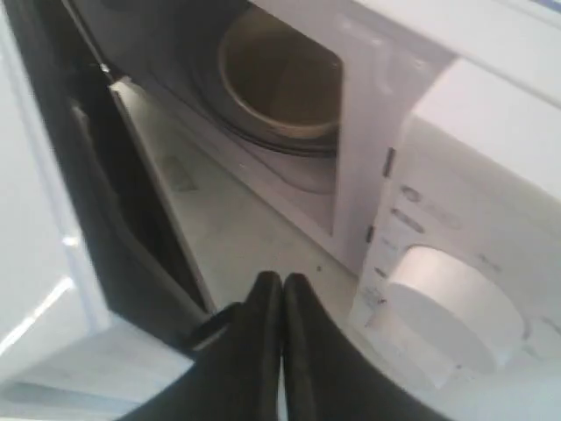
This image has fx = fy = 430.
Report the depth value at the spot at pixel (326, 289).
34.4 centimeters.

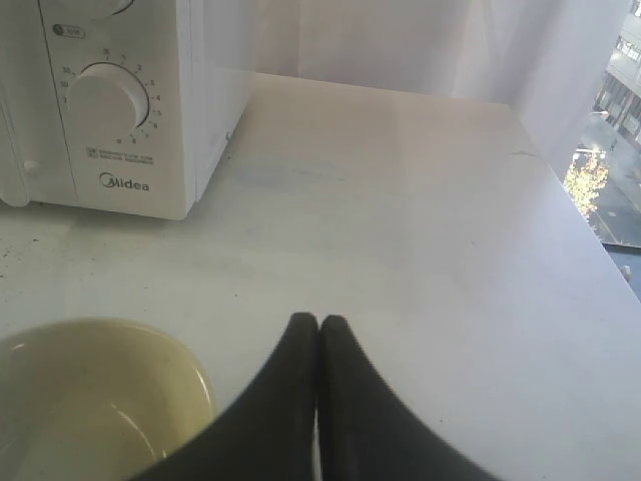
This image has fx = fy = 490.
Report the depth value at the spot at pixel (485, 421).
28.1 centimeters.

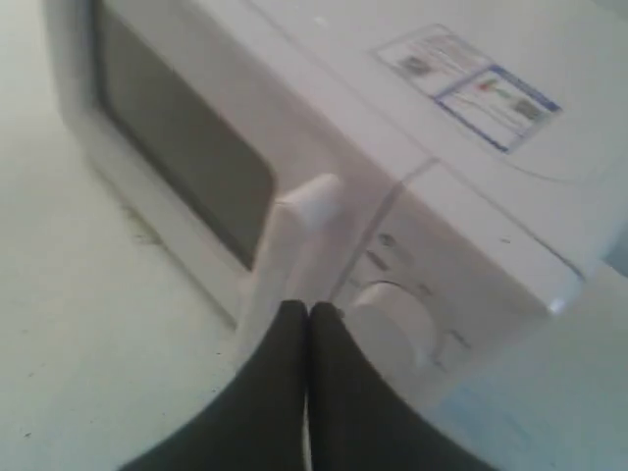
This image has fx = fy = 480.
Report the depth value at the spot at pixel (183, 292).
43.4 centimeters.

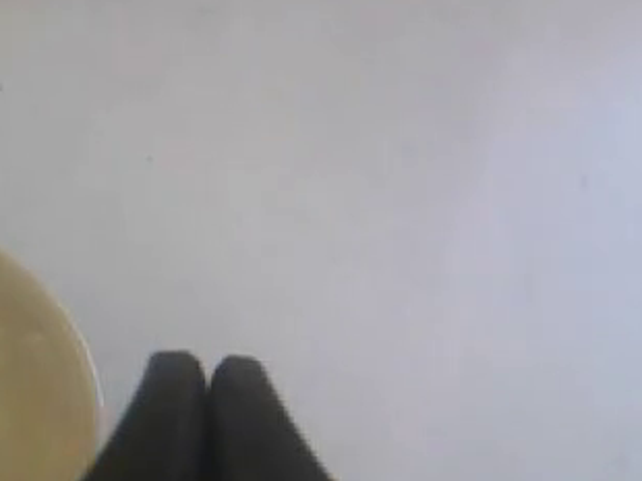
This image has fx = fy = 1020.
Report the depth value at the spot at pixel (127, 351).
35.8 centimeters.

